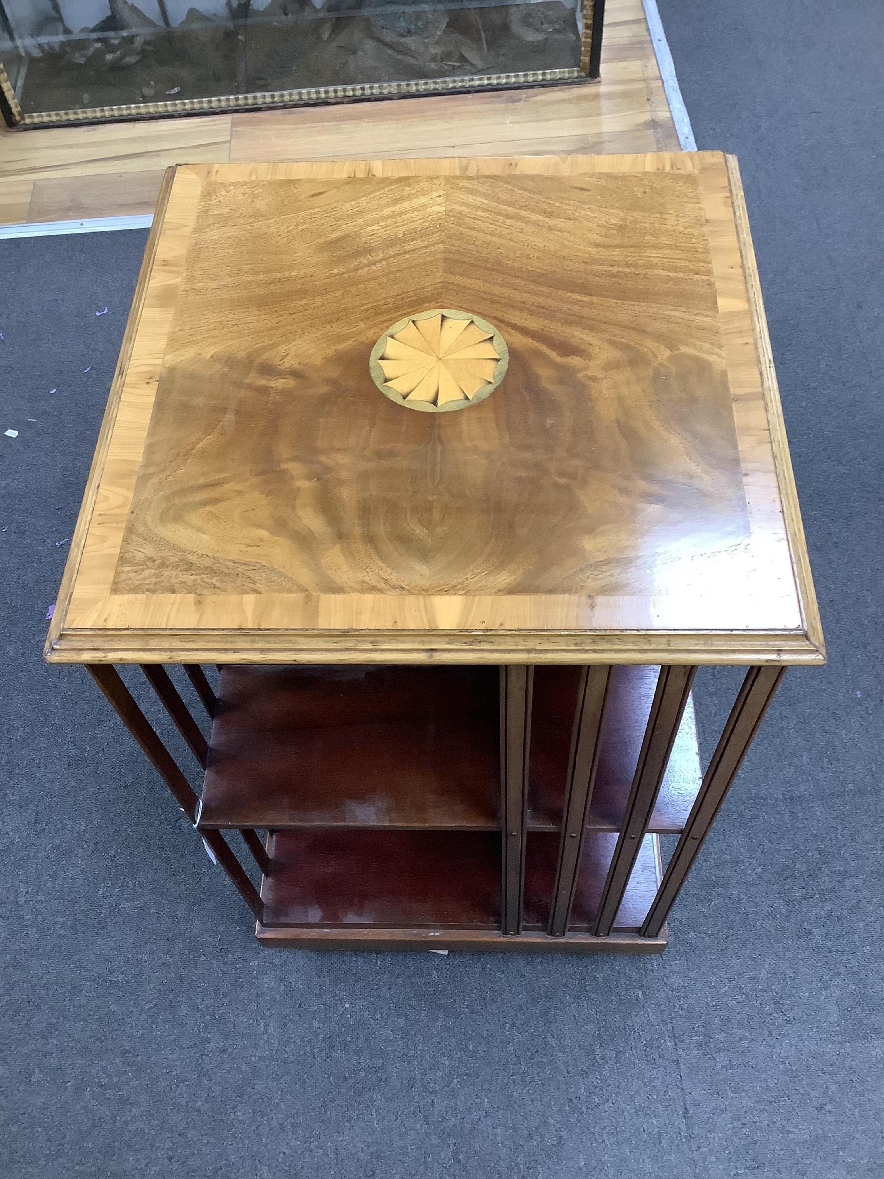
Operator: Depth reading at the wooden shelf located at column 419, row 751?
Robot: 1.40 m
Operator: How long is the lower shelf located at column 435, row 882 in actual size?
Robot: 0.43 m
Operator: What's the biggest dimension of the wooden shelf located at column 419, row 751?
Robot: 0.46 m
